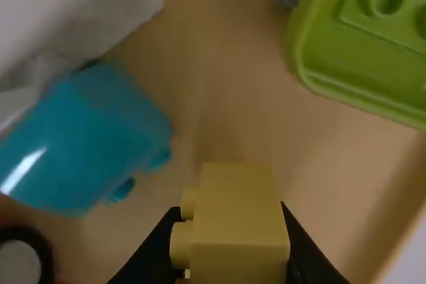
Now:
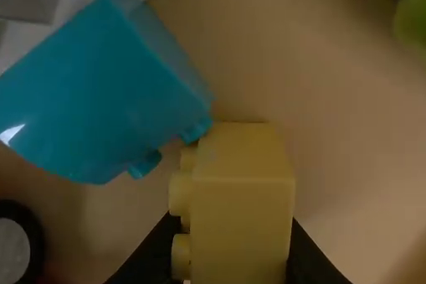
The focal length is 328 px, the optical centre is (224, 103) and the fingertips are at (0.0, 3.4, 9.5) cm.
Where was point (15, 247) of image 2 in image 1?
[27, 263]
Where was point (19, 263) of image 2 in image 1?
[32, 276]
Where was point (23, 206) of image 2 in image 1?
[30, 229]
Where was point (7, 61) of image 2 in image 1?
out of view
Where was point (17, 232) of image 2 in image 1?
[28, 251]
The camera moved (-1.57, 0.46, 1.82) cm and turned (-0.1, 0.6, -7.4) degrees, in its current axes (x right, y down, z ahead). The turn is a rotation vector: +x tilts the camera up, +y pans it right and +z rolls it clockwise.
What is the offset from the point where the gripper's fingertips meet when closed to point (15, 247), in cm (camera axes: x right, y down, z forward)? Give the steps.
Match in image 1: (27, 263)
Lens distortion: small
Without the rotation = (27, 263) rotated by (0.1, -0.6, 7.4) degrees = (3, 236)
Parallax in x = 3 - 15 = -12 px
Pixels from centre = 3 - 224 = -221 px
Depth = (focal length * move right - pixels from centre * move ahead) / parallax = (328 * (-1.57) - (-221) * 1.82) / (-12) = (-514.96 - (-402.22)) / (-12) = -112.74 / (-12) = 9.4 cm
Right of the camera = (x - centre x) * depth / focal length = (15 - 224) * 9.4 / 328 = -6.0 cm
Down from the camera = (y - centre y) * depth / focal length = (247 - 103) * 9.4 / 328 = 4.1 cm
Offset = (right, down, depth) - fingertips = (-6.0, 4.1, 9.4) - (0.0, 3.4, 9.5) = (-6.0, 0.7, -0.1) cm
Would closing now pinch that exact spot? no
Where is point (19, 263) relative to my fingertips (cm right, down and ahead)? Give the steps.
Match in image 1: (32, 276)
Lens distortion: small
Without the rotation = (32, 276) rotated by (0.1, -0.6, 7.4) degrees = (7, 250)
Parallax in y = 250 - 263 = -13 px
Pixels from centre = 250 - 103 = 147 px
Depth = (focal length * move down - pixels from centre * move ahead) / parallax = (328 * 0.46 - 147 * 1.82) / (-13) = (150.88 - 267.54) / (-13) = -116.66 / (-13) = 9.0 cm
Right of the camera = (x - centre x) * depth / focal length = (19 - 224) * 9.0 / 328 = -5.6 cm
Down from the camera = (y - centre y) * depth / focal length = (263 - 103) * 9.0 / 328 = 4.4 cm
Offset = (right, down, depth) - fingertips = (-5.6, 4.4, 9.0) - (0.0, 3.4, 9.5) = (-5.6, 1.0, -0.5) cm
Would closing now pinch that exact spot? no
